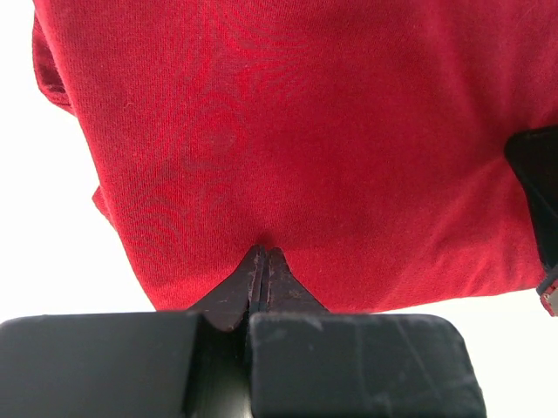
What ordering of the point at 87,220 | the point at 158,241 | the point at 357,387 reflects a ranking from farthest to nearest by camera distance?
the point at 87,220 > the point at 158,241 > the point at 357,387

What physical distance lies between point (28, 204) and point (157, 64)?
0.106 m

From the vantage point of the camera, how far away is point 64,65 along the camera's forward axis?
11.6 centimetres

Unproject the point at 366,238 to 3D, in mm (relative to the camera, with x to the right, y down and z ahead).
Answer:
(39, 11, 157)

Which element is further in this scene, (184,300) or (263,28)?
(184,300)

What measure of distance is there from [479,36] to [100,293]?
0.230 metres

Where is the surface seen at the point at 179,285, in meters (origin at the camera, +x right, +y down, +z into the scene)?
(-0.043, 0.030, 0.144)

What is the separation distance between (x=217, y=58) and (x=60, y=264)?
0.144m

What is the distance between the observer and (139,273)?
140mm

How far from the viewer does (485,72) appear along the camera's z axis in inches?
5.76

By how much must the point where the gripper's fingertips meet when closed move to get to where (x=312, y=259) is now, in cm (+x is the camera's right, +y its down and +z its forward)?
(2.0, 0.4, 0.5)

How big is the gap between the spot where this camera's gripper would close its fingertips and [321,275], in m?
0.029

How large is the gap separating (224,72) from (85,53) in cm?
4.7

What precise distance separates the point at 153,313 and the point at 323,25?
0.124 metres

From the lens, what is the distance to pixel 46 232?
175mm

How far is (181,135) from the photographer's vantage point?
0.127 m

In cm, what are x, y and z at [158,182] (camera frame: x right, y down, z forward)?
(-4.7, -1.2, 13.0)

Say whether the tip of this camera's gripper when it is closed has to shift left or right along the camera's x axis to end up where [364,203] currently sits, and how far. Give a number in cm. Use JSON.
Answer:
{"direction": "right", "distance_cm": 4.3}

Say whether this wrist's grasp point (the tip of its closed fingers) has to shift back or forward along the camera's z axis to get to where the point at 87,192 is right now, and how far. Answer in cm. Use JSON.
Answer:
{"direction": "forward", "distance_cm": 2.0}

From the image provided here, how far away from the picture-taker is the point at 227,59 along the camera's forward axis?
4.82 inches

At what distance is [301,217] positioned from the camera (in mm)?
147

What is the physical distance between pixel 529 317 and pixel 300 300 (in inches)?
10.63

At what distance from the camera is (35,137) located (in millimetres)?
153

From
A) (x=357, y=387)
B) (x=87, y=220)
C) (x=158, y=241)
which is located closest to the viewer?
(x=357, y=387)

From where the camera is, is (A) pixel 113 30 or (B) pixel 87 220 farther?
(B) pixel 87 220

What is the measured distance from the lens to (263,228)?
0.473 ft
